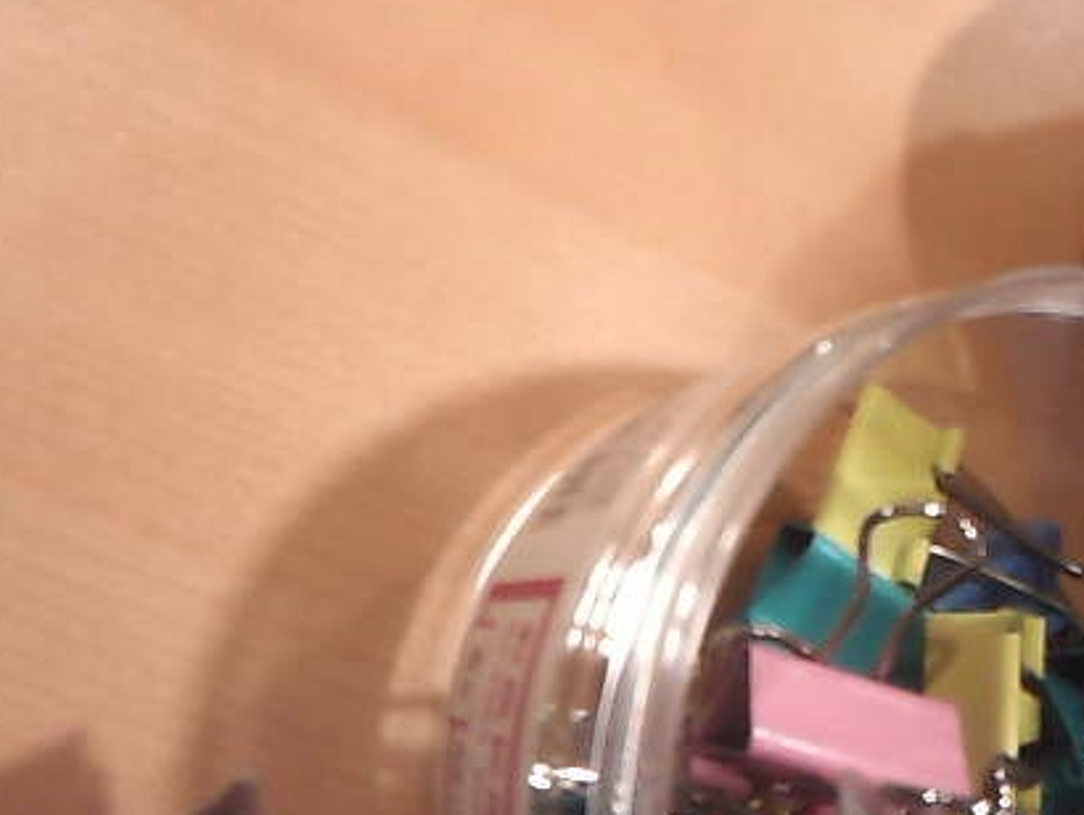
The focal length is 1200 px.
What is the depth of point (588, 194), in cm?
16.4
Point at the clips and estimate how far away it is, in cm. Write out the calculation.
Location: (926, 702)
Edges: (719, 686), (965, 782)
Apparent span = sqrt((965 - 719)**2 + (782 - 686)**2) = 264 px
Real span ~ 2.7 cm
Distance from the camera = focal length * real span / apparent span = 1200 * 2.7 / 264 = 12.3 cm
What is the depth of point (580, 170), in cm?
16.4
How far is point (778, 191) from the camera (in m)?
0.176
